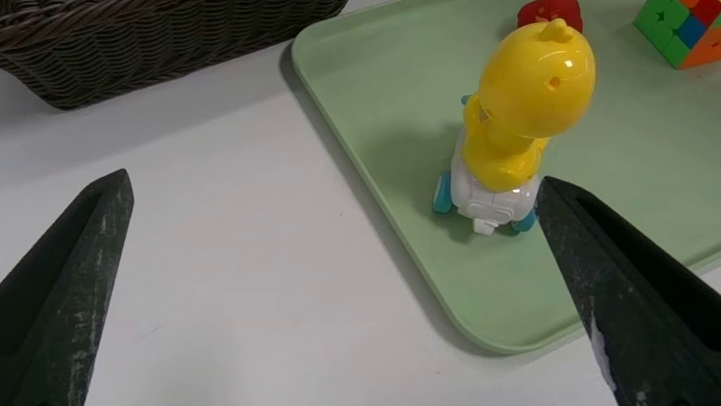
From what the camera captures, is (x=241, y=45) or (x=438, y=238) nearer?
(x=438, y=238)

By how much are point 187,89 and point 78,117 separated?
0.251ft

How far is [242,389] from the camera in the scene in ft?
0.88

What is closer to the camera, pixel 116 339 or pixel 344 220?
pixel 116 339

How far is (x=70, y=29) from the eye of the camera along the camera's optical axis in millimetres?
266

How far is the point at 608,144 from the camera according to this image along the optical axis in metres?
0.38

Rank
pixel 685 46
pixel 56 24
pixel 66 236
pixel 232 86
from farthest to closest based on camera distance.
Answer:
pixel 685 46 > pixel 232 86 > pixel 56 24 > pixel 66 236

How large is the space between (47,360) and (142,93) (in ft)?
1.08

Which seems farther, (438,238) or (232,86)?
(232,86)

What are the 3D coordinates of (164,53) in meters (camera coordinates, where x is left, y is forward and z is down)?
(0.129, 0.343, -0.098)

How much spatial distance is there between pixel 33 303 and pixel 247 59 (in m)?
0.34

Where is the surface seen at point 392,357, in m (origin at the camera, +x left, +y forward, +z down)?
(-0.016, 0.287, 0.081)

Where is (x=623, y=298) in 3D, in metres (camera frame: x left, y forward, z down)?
(-0.043, 0.096, 0.016)

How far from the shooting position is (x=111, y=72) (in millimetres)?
333

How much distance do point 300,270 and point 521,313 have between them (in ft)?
0.40

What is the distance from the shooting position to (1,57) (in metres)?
0.27

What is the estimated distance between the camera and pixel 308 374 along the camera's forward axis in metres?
0.28

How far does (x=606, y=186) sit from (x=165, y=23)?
0.29 metres

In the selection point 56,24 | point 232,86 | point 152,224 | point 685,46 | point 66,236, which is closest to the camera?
point 66,236

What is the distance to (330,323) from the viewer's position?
0.960ft

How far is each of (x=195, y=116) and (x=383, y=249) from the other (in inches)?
6.14

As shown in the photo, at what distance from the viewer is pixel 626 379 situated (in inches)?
3.81

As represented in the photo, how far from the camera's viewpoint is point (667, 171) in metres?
0.37
